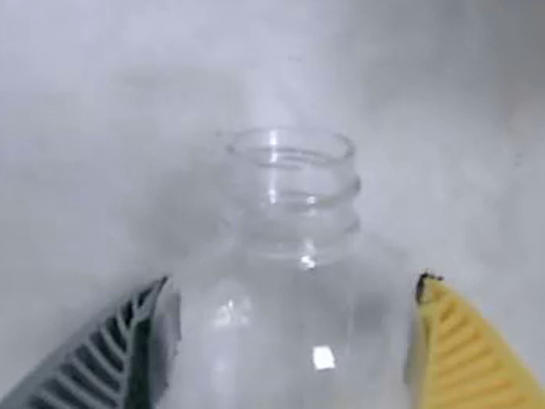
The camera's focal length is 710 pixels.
<question>Depth reading at the point at column 5, row 287?
A) 136 mm
B) 63 mm
C) 29 mm
D) 13 mm</question>
<answer>A</answer>
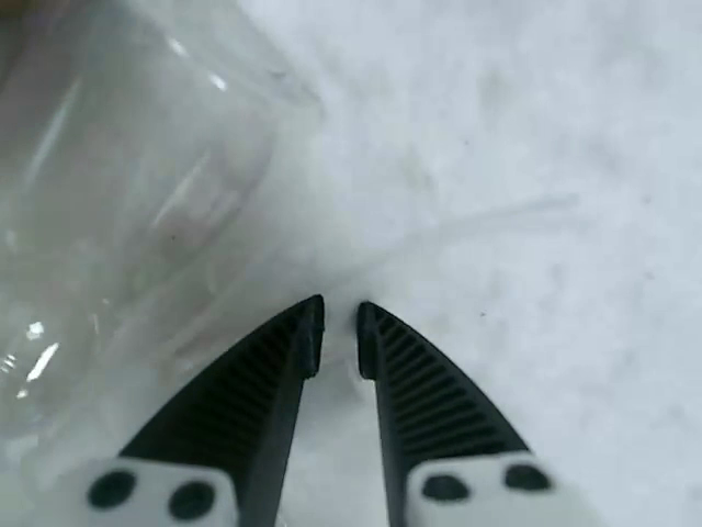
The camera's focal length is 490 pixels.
<question>Depth reading at the point at column 108, row 56?
A) 572 mm
B) 266 mm
C) 124 mm</question>
<answer>C</answer>
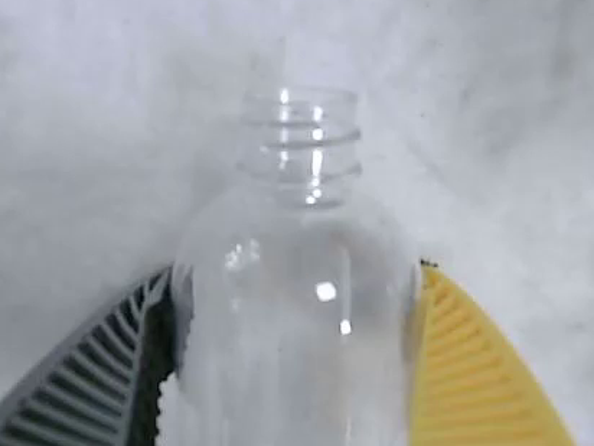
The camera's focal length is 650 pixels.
<question>Depth reading at the uncapped bottle @ column 296, row 416?
A) 142 mm
B) 65 mm
C) 310 mm</question>
<answer>A</answer>
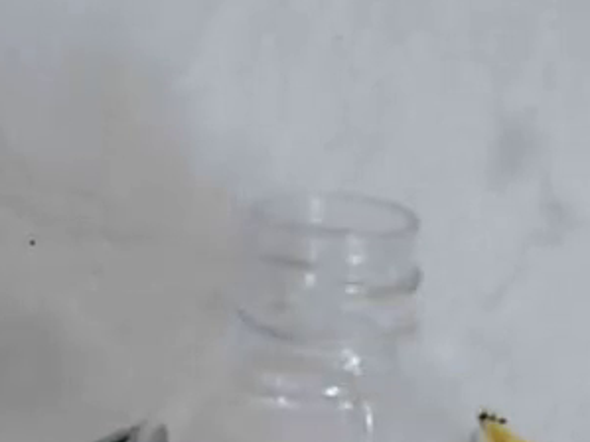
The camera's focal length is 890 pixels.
<question>Depth reading at the point at column 279, row 338?
A) 155 mm
B) 65 mm
C) 100 mm</question>
<answer>A</answer>
